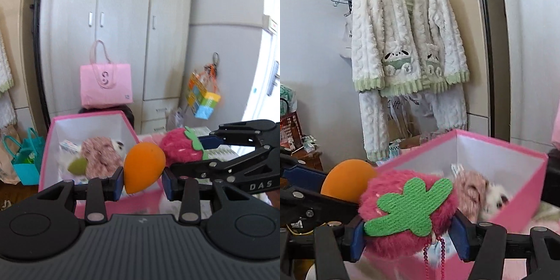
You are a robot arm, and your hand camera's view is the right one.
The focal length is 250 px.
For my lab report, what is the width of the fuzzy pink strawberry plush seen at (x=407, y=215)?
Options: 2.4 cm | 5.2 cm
5.2 cm
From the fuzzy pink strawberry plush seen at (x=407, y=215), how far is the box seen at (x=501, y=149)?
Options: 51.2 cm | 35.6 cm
35.6 cm
